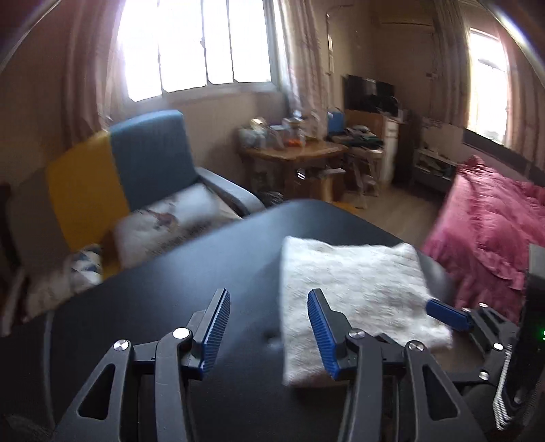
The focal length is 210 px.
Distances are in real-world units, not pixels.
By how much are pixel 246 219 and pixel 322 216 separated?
0.724 feet

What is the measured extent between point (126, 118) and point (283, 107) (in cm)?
115.2

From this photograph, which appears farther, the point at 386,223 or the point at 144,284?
the point at 386,223

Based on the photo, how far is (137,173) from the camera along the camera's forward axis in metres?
0.82

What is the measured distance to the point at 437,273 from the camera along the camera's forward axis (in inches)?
14.54

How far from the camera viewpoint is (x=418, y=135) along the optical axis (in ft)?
5.89

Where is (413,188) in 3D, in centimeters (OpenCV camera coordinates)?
(168.6, -56.4, 198.3)

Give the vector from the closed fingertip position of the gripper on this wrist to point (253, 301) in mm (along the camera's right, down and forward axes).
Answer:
(-30, 86, 251)

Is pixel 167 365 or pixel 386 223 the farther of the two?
pixel 386 223

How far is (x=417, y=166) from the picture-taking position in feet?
6.17

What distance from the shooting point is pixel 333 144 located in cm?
131.3

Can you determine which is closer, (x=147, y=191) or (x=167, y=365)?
(x=167, y=365)

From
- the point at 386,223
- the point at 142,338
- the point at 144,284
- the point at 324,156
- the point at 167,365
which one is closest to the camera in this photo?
the point at 167,365

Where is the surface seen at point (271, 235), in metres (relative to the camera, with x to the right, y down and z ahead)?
(0.006, -0.003, 0.540)

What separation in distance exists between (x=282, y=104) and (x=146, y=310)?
1.63m

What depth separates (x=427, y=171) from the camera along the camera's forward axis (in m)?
1.79

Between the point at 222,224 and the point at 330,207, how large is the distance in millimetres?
442

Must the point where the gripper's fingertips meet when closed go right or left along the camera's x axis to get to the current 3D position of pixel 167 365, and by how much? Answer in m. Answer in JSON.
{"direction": "left", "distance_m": 0.037}

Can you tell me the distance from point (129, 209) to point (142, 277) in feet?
1.90

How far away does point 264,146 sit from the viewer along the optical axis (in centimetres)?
122.4

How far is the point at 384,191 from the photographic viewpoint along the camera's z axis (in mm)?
1948

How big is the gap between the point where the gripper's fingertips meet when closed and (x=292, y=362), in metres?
0.16

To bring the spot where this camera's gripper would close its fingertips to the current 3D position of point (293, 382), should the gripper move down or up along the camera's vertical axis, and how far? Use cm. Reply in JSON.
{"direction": "down", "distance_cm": 14.9}

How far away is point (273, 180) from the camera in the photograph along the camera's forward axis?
4.887 feet

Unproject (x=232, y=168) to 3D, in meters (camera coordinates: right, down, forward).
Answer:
(-0.253, -0.472, 1.383)

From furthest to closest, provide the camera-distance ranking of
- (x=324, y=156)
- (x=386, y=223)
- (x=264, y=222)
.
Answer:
(x=386, y=223)
(x=324, y=156)
(x=264, y=222)

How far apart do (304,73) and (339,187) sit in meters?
0.89
